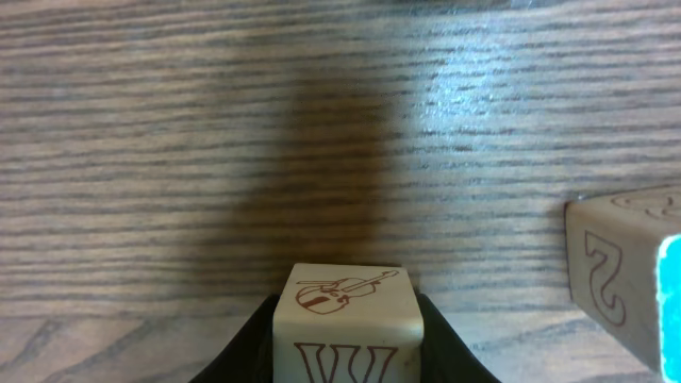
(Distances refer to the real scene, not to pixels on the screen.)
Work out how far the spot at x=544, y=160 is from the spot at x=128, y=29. around 0.115 m
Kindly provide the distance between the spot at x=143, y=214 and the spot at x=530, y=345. around 0.118 m
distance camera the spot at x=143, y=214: around 0.100 m
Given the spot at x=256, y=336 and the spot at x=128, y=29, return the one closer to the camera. the spot at x=256, y=336
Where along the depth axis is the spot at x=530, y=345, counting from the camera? around 0.098 m
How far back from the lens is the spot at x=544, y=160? around 0.089 m
